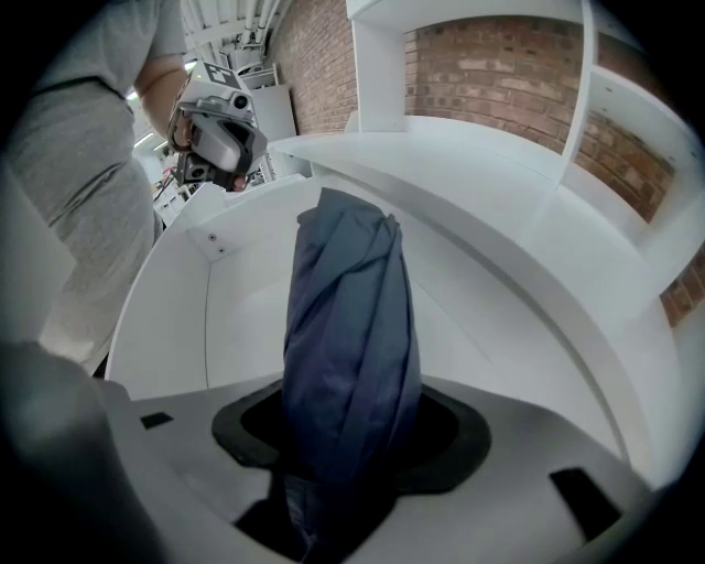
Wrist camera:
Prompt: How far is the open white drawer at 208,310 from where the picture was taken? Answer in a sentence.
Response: It's 20.5 cm away.

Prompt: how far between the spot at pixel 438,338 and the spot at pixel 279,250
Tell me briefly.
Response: ~27.0 cm

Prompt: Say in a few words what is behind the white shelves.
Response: A brick wall.

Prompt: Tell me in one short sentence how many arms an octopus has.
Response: An octopus has eight arms.

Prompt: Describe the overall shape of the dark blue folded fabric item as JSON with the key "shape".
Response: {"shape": "elongated"}

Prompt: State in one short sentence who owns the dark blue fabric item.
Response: I can't tell from the photo who owns it.

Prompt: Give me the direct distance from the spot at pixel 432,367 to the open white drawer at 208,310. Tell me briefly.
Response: About 30.5 cm apart.

